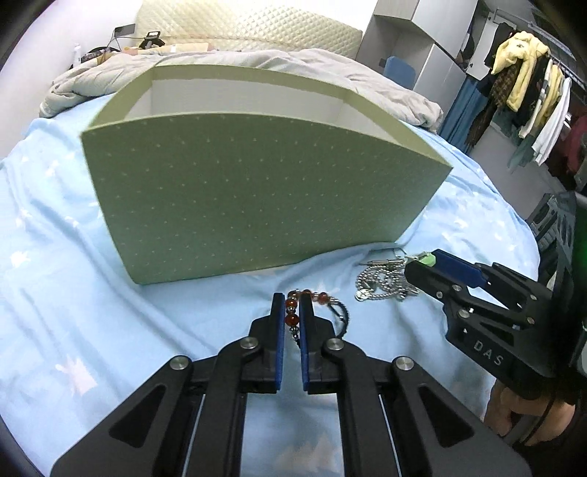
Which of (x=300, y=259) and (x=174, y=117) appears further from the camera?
(x=300, y=259)

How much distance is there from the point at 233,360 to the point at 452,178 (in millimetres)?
575

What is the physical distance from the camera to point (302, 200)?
12.1 centimetres

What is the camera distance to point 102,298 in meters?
0.107

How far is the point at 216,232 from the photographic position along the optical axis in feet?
0.374

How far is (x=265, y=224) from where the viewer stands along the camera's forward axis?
0.408ft

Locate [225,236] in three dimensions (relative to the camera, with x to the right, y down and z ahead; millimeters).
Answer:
(-36, -3, 119)

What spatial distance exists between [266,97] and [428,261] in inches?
9.18

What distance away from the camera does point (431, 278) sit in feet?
0.445

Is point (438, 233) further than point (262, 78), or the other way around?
point (438, 233)

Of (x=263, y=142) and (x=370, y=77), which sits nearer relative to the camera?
(x=263, y=142)

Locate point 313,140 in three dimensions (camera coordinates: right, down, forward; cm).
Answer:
(1.0, -4.6, 9.4)

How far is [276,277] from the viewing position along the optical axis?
15.3 centimetres

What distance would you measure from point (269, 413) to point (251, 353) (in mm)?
63

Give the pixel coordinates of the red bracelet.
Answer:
(294,312)

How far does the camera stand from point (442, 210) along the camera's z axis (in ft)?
0.998

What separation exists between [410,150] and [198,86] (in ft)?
0.672

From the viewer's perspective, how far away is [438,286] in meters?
0.127
